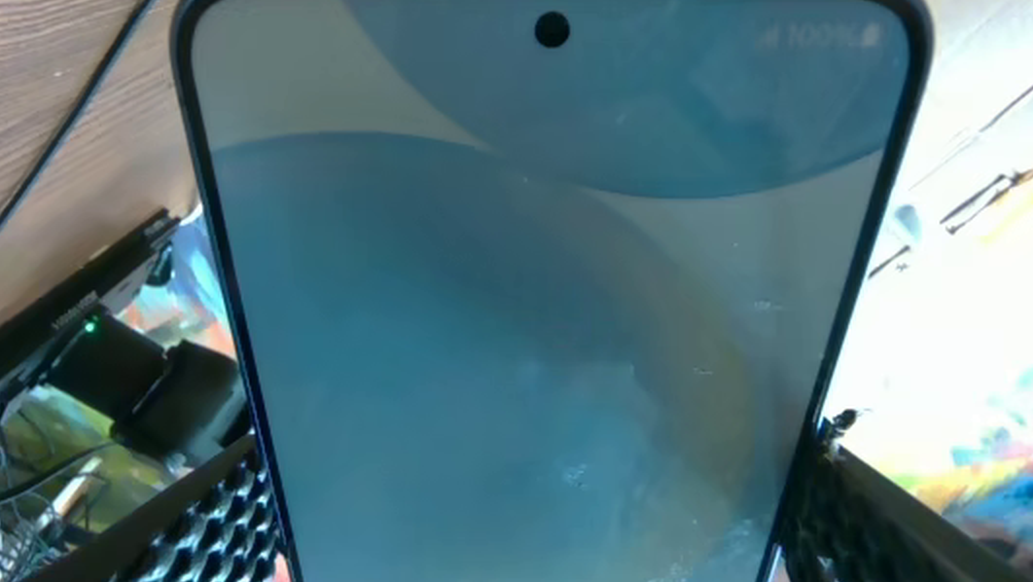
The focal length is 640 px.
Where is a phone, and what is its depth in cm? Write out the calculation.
Location: (547, 166)
Endpoints: (222, 278), (860, 278)
Size in the image = 860 − 222 = 638 px
Actual size ≈ 7.4 cm
Distance from the camera = focal length × actual size ÷ size in the image = 640 × 7.4 ÷ 638 = 7.4 cm
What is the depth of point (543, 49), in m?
0.063
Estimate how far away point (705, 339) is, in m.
0.077
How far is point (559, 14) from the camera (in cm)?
6.2
